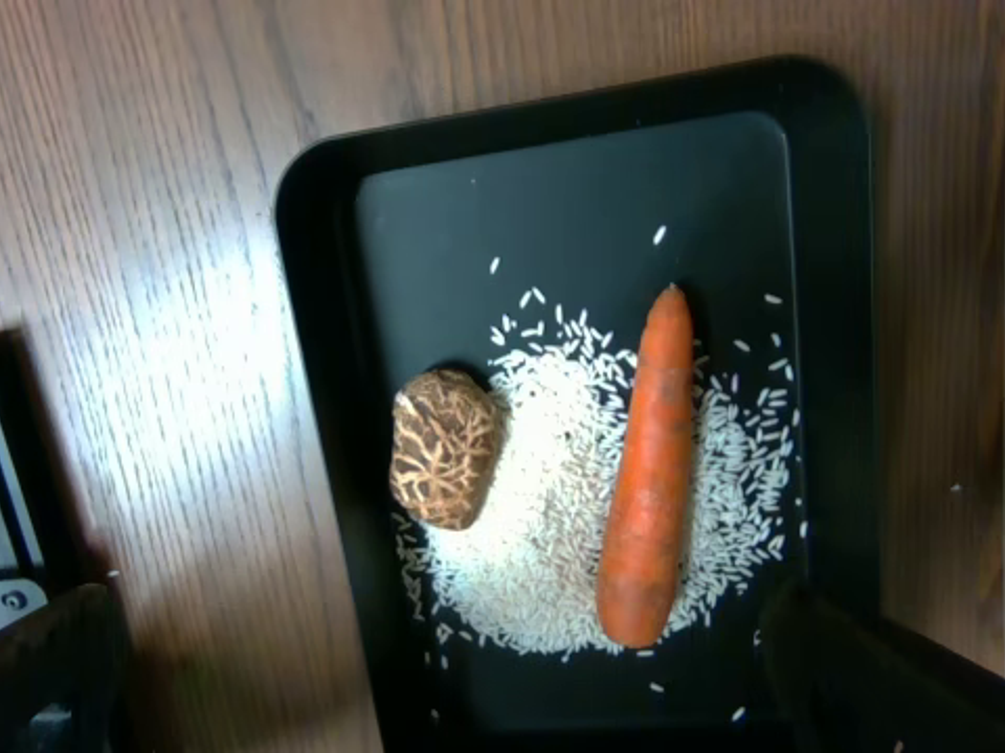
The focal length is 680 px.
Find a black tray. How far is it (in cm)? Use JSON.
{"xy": [721, 153], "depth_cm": 23.7}
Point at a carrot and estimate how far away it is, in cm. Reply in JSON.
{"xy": [641, 536], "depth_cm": 24.9}
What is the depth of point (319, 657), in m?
0.318
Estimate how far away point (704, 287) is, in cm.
24.8
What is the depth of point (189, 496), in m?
0.306
